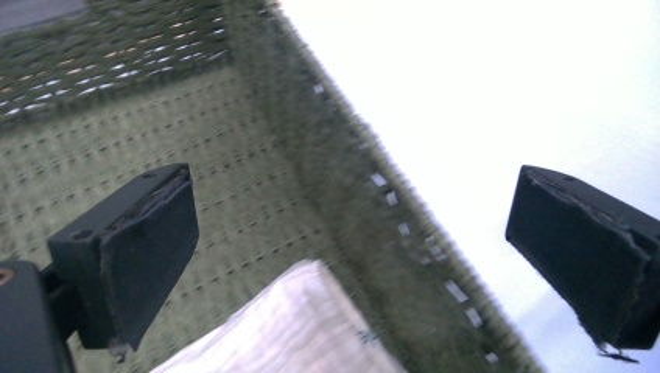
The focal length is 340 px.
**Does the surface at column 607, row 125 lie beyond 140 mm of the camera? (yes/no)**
Yes.

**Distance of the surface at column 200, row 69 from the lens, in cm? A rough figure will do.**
29 cm.

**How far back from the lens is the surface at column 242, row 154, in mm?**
260 mm.

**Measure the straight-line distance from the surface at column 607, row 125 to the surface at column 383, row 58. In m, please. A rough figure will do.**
0.22 m.

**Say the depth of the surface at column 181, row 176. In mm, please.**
87 mm.

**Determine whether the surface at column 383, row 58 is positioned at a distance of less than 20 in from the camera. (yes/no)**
Yes.

